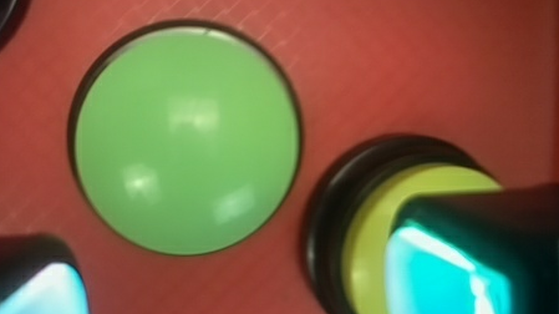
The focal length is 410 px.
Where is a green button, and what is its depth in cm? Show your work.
Pixel: (184, 121)
Opposite edges: (71, 138), (299, 138)
Span in pixels = 299 - 71 = 228 px
Actual span ≈ 7.3 cm
Distance from the camera = focal length * actual span / span in pixels = 410 * 7.3 / 228 = 13.1 cm
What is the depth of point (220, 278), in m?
0.167
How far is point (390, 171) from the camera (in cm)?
15.0
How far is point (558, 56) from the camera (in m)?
0.183
